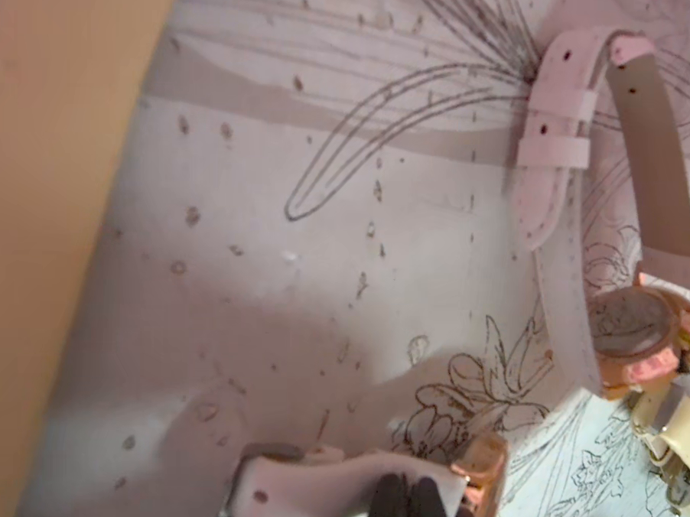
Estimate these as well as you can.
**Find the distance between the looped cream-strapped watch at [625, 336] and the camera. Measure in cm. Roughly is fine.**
About 12 centimeters

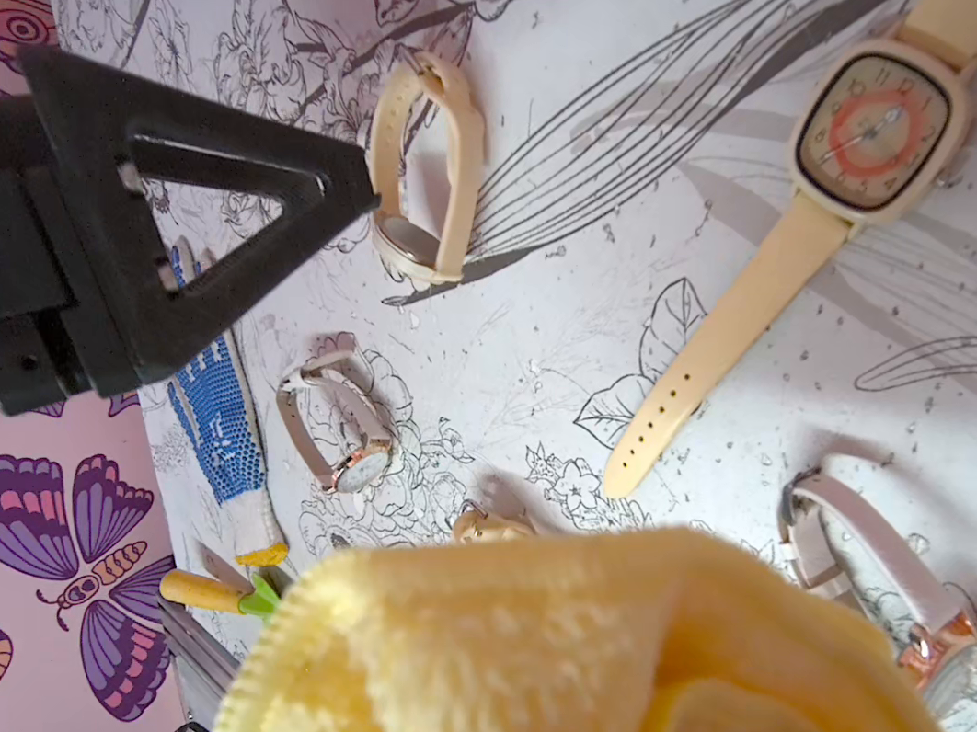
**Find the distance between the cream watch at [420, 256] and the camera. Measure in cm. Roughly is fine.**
About 25 centimeters

